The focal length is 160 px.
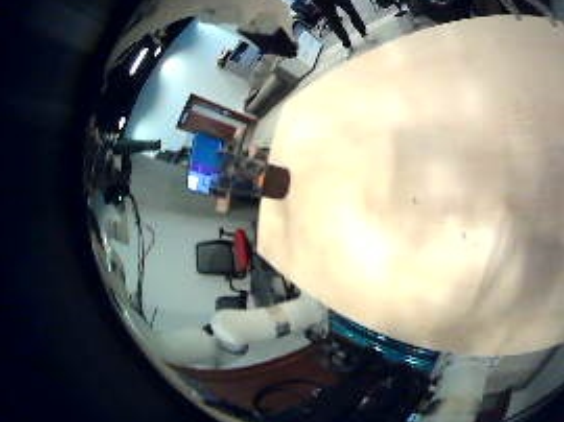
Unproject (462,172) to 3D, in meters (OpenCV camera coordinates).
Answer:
(0.248, -0.044, 0.114)

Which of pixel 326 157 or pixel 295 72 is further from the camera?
pixel 295 72

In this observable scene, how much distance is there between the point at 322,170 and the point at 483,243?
1.284 feet

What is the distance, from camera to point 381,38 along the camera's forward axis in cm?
86.3

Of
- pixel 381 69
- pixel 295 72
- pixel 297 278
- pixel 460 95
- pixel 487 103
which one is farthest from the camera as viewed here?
pixel 295 72

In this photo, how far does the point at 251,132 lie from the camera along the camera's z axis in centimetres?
433.4

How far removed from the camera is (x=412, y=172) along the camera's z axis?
19.1cm

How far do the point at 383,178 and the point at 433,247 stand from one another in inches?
6.14

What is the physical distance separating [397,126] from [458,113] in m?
0.122

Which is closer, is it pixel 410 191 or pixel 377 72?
pixel 410 191

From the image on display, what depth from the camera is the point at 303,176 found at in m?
0.489

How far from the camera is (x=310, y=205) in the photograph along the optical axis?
450mm

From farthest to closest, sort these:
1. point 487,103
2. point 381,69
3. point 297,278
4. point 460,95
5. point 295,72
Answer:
point 295,72, point 297,278, point 381,69, point 460,95, point 487,103

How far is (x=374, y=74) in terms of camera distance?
25.7cm

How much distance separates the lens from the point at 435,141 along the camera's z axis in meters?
0.148

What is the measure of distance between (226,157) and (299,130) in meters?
0.275

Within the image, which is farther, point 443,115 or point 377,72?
point 377,72

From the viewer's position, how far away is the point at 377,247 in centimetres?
25.7

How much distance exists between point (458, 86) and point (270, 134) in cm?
319.1

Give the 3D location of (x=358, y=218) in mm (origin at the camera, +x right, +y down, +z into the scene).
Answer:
(150, 20, 298)

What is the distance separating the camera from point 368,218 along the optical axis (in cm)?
27.5

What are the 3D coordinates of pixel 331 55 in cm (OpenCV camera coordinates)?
(45.3, -240.5, 167.5)

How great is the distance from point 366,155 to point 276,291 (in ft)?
6.772
